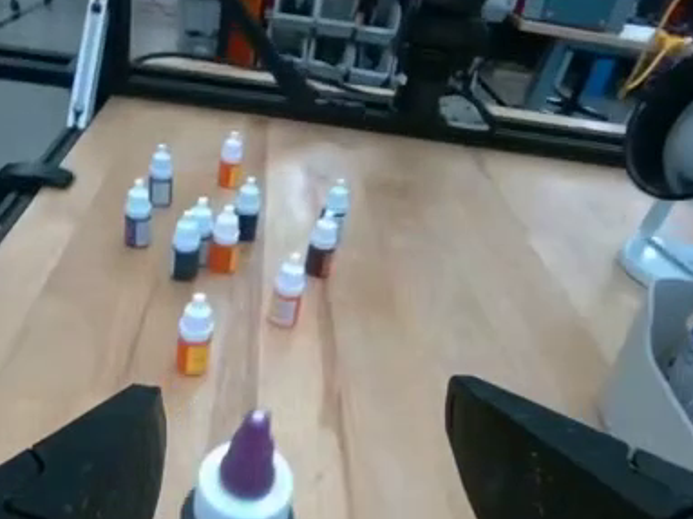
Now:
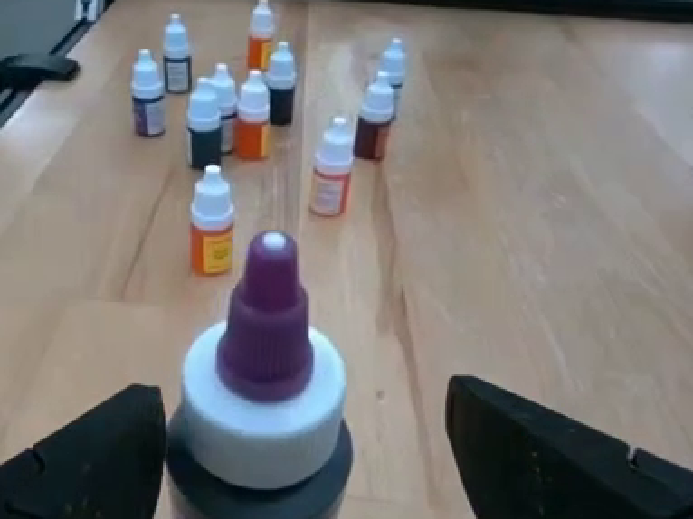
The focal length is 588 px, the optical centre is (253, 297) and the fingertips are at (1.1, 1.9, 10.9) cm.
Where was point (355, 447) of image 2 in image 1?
out of view
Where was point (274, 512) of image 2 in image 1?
out of view
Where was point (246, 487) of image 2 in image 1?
out of view
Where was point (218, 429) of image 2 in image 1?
[215, 512]
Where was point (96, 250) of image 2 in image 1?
[98, 349]
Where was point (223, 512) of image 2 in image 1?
out of view
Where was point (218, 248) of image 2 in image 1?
[198, 355]
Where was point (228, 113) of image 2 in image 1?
[206, 235]
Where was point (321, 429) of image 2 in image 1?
[276, 516]
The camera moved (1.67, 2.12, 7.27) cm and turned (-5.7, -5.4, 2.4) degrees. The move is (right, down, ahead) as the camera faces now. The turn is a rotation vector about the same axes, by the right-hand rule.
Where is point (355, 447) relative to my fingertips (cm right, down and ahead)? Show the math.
Same point in image 1: out of view, so can't triangulate
Depth by eye: about 19.9 cm
Right of the camera = (x - centre x) * depth / focal length = (355 - 253) * 19.9 / 588 = 3.5 cm
Down from the camera = (y - centre y) * depth / focal length = (447 - 297) * 19.9 / 588 = 5.1 cm
Offset = (right, down, depth) - fingertips = (3.5, 5.1, 19.9) - (1.1, 1.9, 10.9) = (2.4, 3.2, 9.0) cm
If I closed now, would that point be between the fingertips? no
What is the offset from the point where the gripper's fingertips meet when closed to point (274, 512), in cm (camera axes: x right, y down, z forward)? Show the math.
Same point in image 1: out of view, so can't triangulate
Depth by eye: about 9.7 cm
Right of the camera = (x - centre x) * depth / focal length = (274 - 253) * 9.7 / 588 = 0.3 cm
Down from the camera = (y - centre y) * depth / focal length = (512 - 297) * 9.7 / 588 = 3.5 cm
Offset = (right, down, depth) - fingertips = (0.3, 3.5, 9.7) - (1.1, 1.9, 10.9) = (-0.8, 1.6, -1.2) cm
If I closed now, would that point be between the fingertips? maybe
